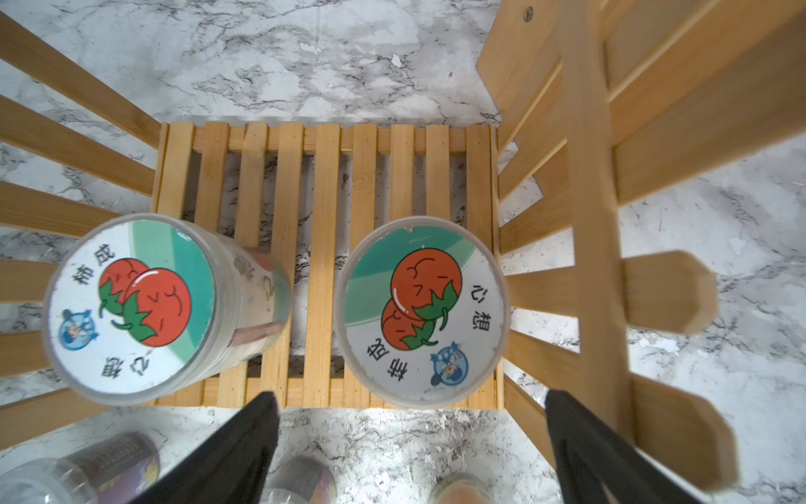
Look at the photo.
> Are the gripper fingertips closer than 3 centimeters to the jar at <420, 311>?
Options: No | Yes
No
